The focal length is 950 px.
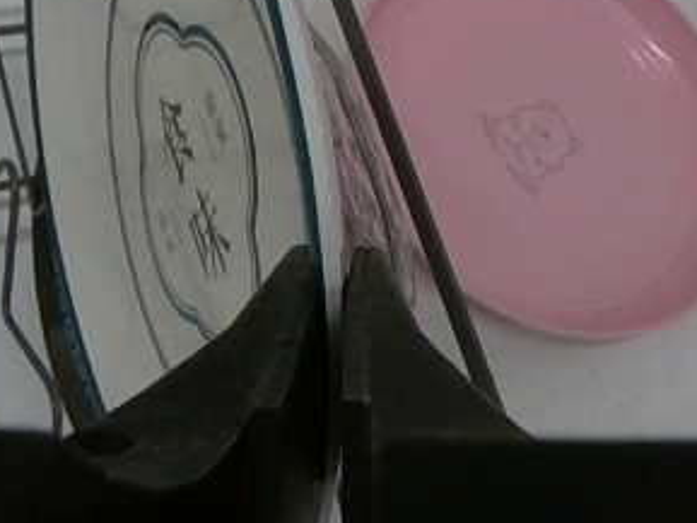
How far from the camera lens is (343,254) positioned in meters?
0.131

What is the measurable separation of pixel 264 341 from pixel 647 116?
1.284 ft

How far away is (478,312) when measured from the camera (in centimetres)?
40.0

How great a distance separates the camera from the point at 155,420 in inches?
3.28

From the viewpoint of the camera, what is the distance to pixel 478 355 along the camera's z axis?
0.269m

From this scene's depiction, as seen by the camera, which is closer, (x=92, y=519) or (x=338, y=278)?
(x=92, y=519)

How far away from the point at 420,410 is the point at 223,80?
10.3 centimetres

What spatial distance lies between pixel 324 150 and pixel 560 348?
306mm

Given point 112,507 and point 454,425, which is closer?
point 112,507

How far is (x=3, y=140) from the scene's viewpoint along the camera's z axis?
0.358 metres

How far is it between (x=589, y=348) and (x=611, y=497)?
392mm

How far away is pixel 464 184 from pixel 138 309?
0.673ft

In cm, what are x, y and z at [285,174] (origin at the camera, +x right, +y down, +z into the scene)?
(-1.0, -1.5, 15.8)

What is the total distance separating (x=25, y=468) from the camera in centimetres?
3.4

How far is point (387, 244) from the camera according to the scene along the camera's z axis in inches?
15.23

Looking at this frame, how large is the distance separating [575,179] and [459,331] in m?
0.188

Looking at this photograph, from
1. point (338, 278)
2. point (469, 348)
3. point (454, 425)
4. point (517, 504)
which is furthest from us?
point (469, 348)

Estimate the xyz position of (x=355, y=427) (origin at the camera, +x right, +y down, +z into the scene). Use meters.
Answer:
(0.001, 0.014, 0.082)

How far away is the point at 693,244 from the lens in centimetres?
43.7

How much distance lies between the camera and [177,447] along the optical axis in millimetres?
76

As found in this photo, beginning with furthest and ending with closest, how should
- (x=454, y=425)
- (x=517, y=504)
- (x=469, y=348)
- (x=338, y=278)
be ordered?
(x=469, y=348) > (x=338, y=278) > (x=454, y=425) > (x=517, y=504)

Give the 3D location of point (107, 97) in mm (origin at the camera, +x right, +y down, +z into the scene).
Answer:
(-57, -39, 224)
